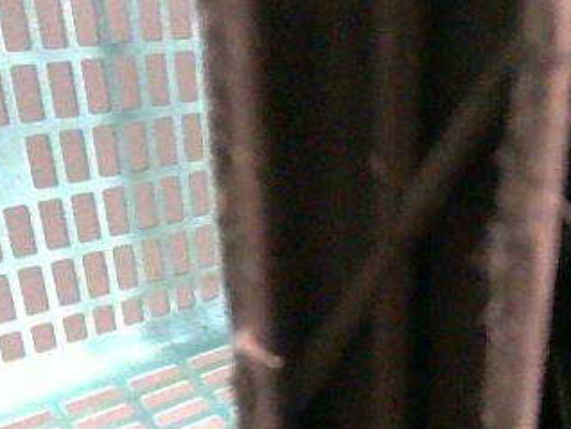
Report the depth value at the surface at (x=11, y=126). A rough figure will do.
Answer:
294 millimetres
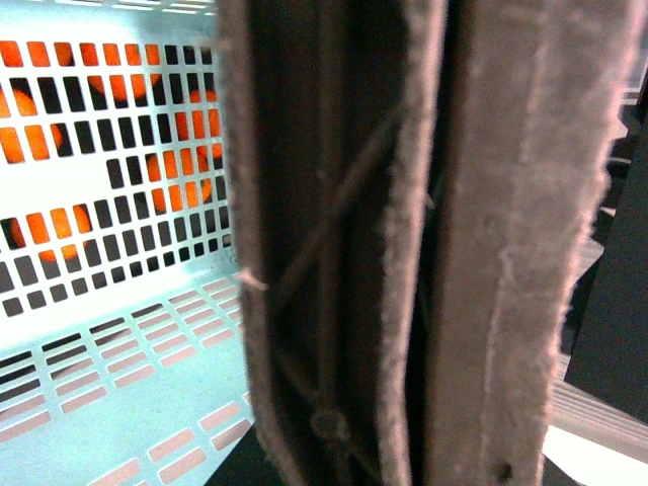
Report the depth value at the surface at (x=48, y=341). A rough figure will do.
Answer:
278 millimetres
